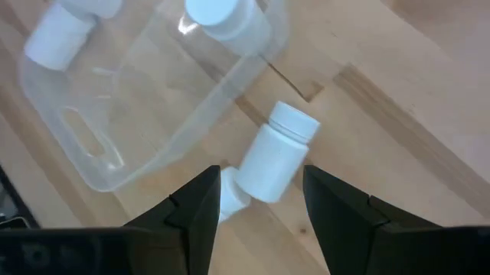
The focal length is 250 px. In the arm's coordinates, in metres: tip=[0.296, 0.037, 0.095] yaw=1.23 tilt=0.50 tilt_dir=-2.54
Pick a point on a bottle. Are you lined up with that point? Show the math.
Bottle: pixel (232, 20)
Where the gripper would land: (300, 155)
Gap right in the image: about -0.035 m
Gap up in the image: about 0.085 m
Image right, in the arm's axes = (cos(yaw), sin(yaw)) = (cos(1.23), sin(1.23)) = (0.334, 0.942)
Image up, in the arm's axes = (-sin(yaw), cos(yaw)) = (-0.942, 0.334)
Move = gap right * image right + gap up * image up = -0.035 * (0.334, 0.942) + 0.085 * (-0.942, 0.334) = (-0.092, -0.005) m
Goal = tip + move = (0.296, 0.037) + (-0.092, -0.005) = (0.204, 0.032) m
Distance to move = sqrt((-0.092)^2 + (-0.005)^2) = 0.092 m
Lined up (within 0.02 m)? 0.092 >= 0.02, so no
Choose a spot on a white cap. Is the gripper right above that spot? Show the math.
White cap: pixel (289, 121)
Where the gripper would land: (300, 155)
Gap right in the image: about -0.006 m
Gap up in the image: about 0.023 m
Image right, in the arm's axes = (cos(yaw), sin(yaw)) = (cos(1.23), sin(1.23)) = (0.334, 0.942)
Image up, in the arm's axes = (-sin(yaw), cos(yaw)) = (-0.942, 0.334)
Move = gap right * image right + gap up * image up = -0.006 * (0.334, 0.942) + 0.023 * (-0.942, 0.334) = (-0.024, 0.002) m
Goal = tip + move = (0.296, 0.037) + (-0.024, 0.002) = (0.272, 0.039) m
Distance to move = sqrt((-0.024)^2 + 0.002^2) = 0.024 m
Lined up (within 0.02 m)? 0.024 >= 0.02, so no
